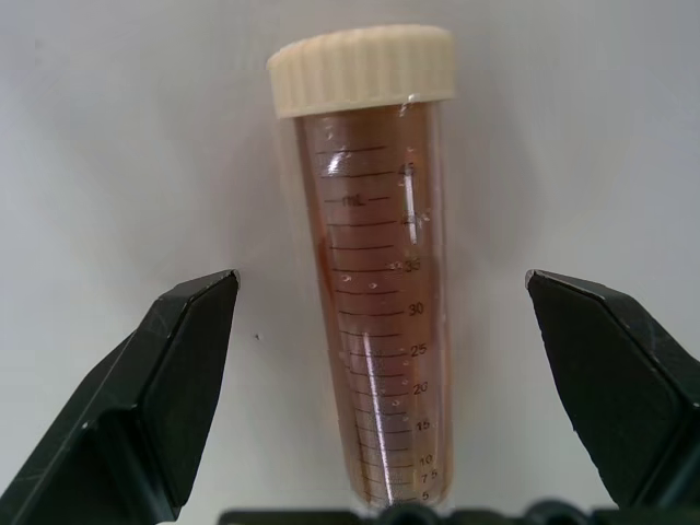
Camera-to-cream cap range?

about 2.8 inches

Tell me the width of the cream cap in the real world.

about 0.5 inches

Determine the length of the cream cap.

about 1.3 inches

